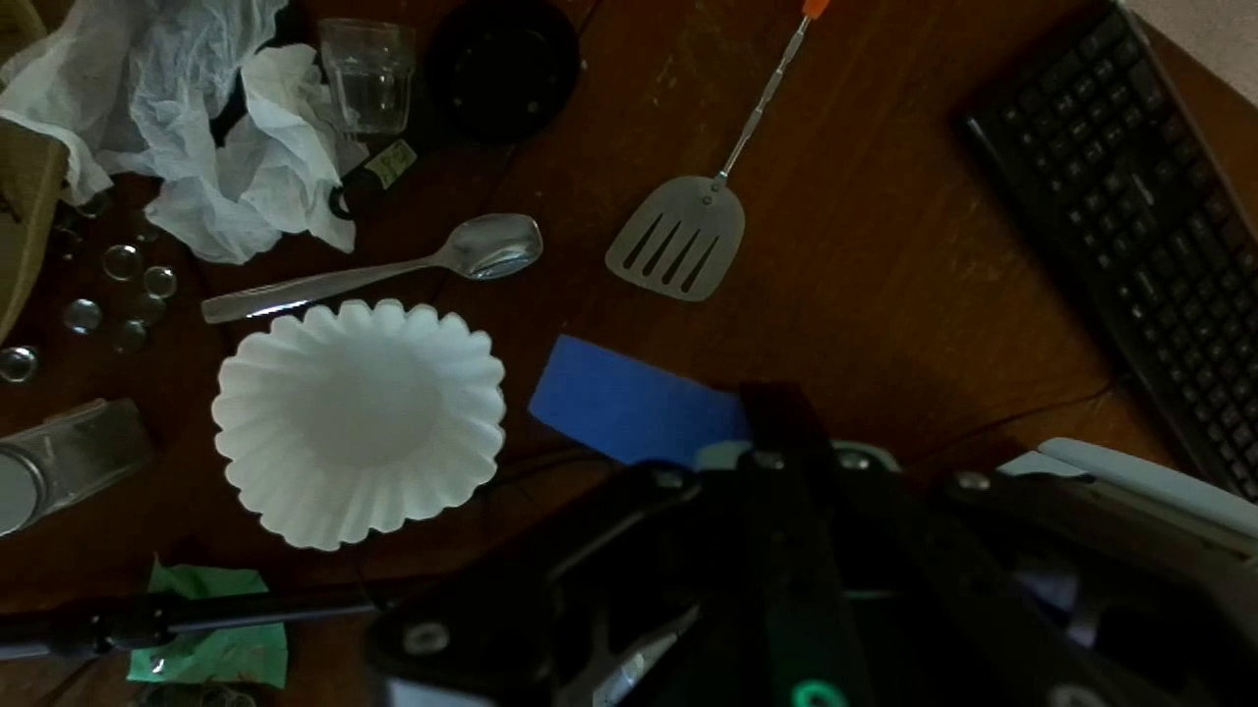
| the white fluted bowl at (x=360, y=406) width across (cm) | 15.7 |
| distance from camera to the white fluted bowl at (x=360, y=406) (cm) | 45.3 |
